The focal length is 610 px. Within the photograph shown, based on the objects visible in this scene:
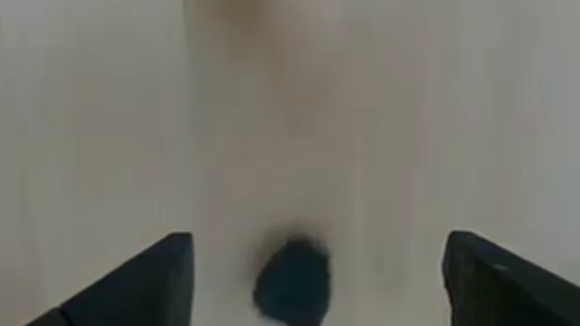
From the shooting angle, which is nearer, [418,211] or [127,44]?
[127,44]

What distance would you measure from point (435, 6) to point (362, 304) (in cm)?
9.0

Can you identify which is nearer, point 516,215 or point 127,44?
point 127,44

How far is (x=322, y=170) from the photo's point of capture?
17.6 centimetres

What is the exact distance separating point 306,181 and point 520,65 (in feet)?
0.235

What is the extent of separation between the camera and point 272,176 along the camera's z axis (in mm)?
173

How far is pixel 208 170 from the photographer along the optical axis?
6.66 inches

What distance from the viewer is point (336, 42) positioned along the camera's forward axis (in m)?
0.168

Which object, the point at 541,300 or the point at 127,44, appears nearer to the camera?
the point at 541,300

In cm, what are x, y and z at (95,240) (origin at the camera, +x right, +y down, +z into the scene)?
(-5.4, 2.1, 16.8)

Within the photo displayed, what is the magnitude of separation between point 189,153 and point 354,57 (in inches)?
2.09

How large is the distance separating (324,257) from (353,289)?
14 mm

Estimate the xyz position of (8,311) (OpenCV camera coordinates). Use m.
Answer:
(-0.079, 0.042, 0.167)

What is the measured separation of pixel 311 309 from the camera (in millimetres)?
185

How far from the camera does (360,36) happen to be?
16.9cm

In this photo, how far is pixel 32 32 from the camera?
15.2cm

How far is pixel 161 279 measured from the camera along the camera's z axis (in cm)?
8.3

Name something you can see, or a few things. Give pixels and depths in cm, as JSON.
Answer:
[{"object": "dark berry", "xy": [294, 285], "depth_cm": 18.3}]
